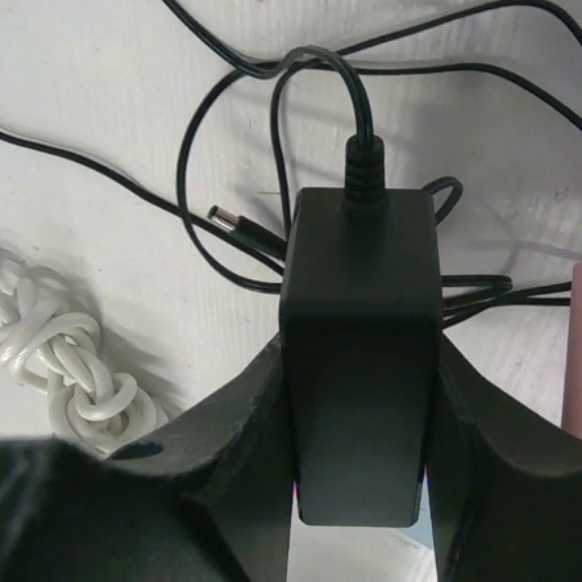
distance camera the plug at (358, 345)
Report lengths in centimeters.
11.2

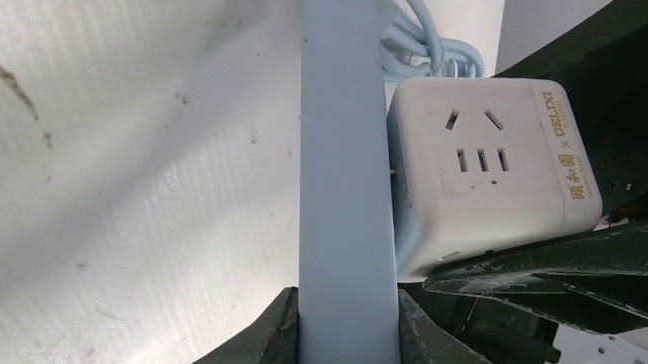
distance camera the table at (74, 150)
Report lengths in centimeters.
14.0

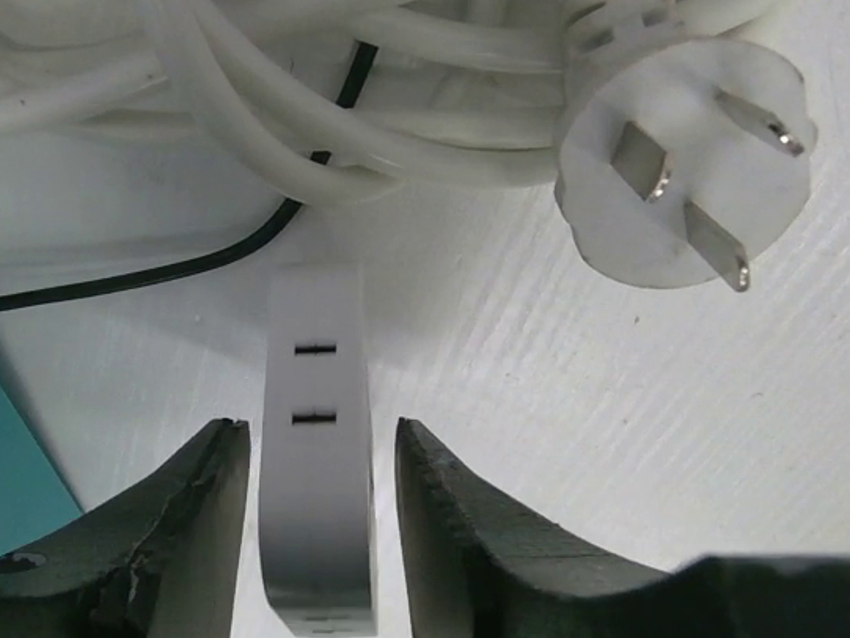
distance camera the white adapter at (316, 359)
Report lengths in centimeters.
12.8

